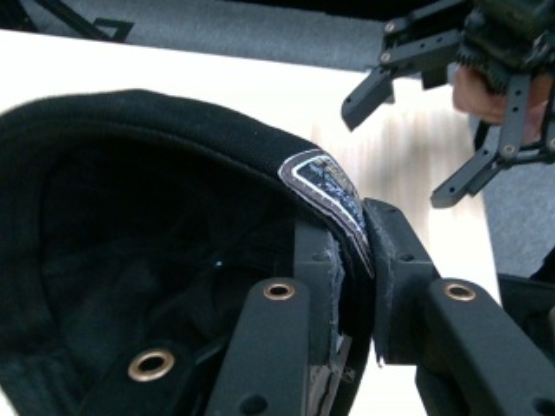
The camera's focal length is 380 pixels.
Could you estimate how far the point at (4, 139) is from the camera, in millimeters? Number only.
104
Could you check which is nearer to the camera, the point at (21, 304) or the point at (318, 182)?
point at (318, 182)
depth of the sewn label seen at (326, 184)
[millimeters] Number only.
89
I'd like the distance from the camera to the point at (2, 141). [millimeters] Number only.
104
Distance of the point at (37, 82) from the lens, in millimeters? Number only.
366
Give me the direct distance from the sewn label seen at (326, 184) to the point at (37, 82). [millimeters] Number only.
379
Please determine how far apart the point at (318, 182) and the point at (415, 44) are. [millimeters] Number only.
184
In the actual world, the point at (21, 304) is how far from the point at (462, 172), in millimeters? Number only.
210
